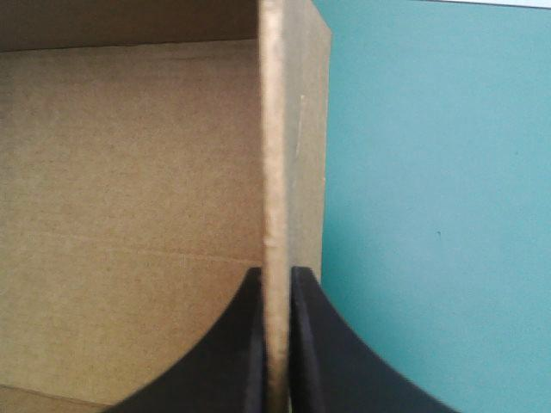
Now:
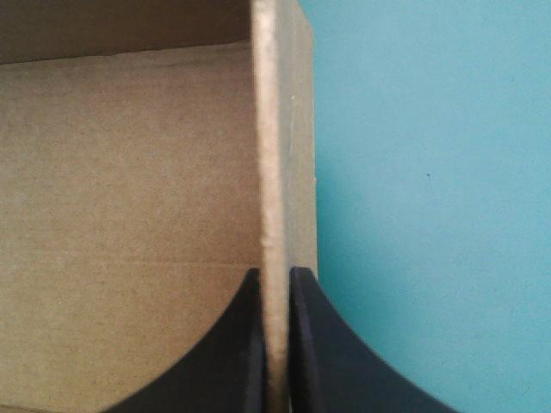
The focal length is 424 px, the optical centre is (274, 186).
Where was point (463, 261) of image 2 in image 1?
[470, 314]
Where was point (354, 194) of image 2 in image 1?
[372, 245]
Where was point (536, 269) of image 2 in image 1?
[538, 326]
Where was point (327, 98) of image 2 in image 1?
[352, 160]
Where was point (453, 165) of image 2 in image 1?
[462, 226]
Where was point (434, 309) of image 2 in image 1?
[442, 357]
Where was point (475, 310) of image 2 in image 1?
[480, 360]
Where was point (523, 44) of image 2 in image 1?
[526, 124]
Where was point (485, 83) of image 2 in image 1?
[492, 156]
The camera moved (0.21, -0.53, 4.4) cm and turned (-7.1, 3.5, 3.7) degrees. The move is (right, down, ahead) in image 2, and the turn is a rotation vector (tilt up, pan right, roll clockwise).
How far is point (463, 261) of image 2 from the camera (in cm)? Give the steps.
Same point in image 1: (470, 314)
Lens distortion: small
Without the rotation = (470, 314) rotated by (7.1, -3.5, -3.7) degrees = (440, 245)
Shift in x = 440 - 463 = -23 px
Pixels from centre = 440 - 274 = 166 px
Depth = (focal length × move right - pixels from centre × move ahead) / shift = (424 × 0.21 - 166 × 4.4) / (-23) = (89.04 - 730.4) / (-23) = -641.36 / (-23) = 27.9 cm
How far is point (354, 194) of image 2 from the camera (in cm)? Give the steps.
Same point in image 1: (372, 245)
Lens distortion: small
Without the rotation = (372, 245) rotated by (7.1, -3.5, -3.7) degrees = (346, 186)
Shift in x = 346 - 354 = -8 px, too small to triangulate
Estimated depth ≈ 30.1 cm
